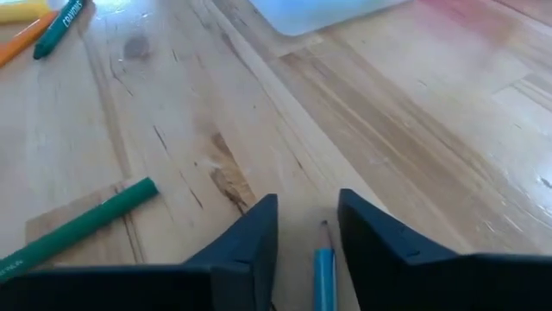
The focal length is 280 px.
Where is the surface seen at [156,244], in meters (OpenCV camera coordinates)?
(-0.047, 0.033, 0.104)

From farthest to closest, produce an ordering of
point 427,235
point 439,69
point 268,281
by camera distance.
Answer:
point 439,69 > point 427,235 > point 268,281

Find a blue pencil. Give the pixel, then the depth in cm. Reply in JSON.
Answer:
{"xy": [325, 276], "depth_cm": 9.3}

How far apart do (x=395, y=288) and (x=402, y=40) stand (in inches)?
5.61

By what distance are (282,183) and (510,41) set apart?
15.4cm

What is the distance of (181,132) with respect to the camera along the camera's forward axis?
0.130 meters

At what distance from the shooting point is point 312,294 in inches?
3.66

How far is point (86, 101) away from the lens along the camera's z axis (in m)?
0.144

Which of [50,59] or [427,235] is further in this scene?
[50,59]

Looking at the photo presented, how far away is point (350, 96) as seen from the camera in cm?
13.8

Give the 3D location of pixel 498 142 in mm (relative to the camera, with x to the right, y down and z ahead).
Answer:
(94, -6, 120)

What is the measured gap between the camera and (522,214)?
10.3 cm

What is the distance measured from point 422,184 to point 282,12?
5.40 inches

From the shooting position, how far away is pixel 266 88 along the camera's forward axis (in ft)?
0.475

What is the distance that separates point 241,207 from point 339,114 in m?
0.063

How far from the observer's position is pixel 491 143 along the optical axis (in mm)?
120

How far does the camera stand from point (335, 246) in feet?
0.330

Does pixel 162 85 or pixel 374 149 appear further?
pixel 162 85
